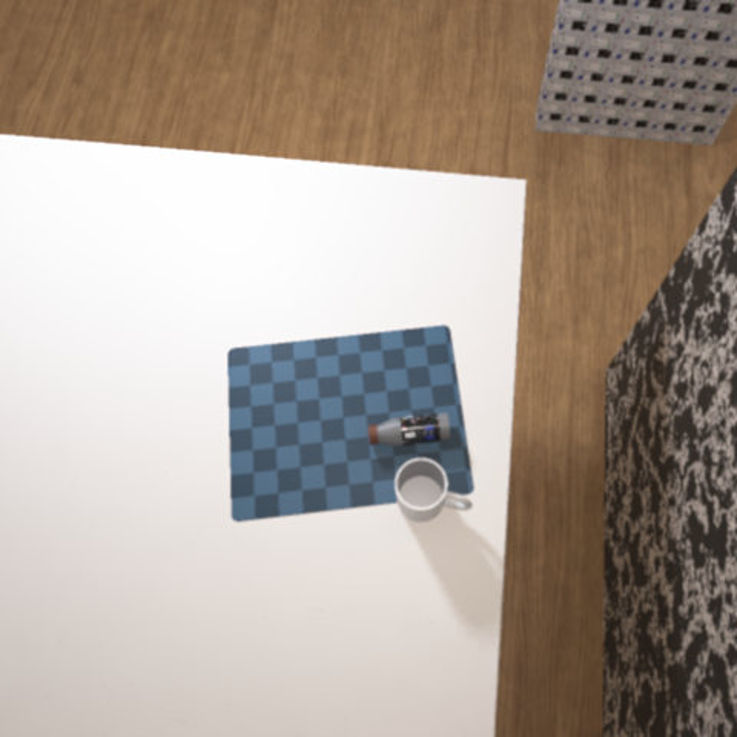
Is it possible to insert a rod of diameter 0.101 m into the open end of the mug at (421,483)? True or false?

false

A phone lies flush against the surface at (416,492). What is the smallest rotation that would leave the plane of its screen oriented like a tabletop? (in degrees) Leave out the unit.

0

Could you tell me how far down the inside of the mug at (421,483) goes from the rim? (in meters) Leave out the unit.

0.095

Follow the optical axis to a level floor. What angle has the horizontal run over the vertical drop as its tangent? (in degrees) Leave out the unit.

22

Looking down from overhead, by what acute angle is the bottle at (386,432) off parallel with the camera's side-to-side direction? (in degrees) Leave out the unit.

5

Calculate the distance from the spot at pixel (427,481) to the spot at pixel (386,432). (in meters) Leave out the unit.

0.099

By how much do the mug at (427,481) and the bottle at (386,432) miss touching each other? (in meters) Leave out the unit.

0.044

